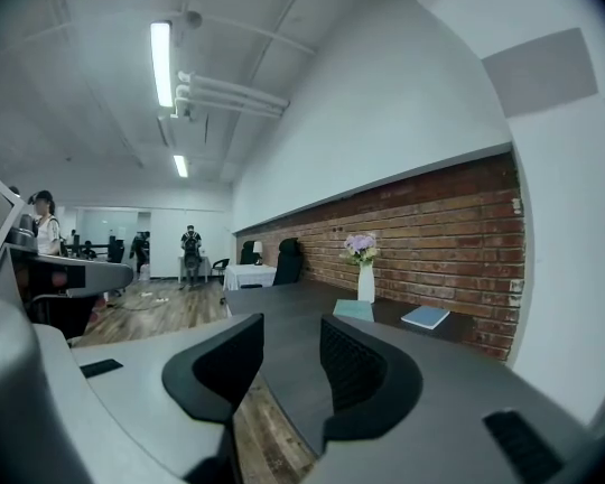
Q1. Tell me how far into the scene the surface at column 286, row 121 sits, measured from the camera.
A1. It's roughly 5.5 ft from the lens.

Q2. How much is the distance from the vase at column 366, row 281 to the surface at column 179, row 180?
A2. Estimated: 17.3 ft.

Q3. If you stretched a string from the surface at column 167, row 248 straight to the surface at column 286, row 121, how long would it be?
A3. About 14.3 ft.

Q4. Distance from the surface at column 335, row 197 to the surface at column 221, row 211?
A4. Best guess: 14.3 ft.

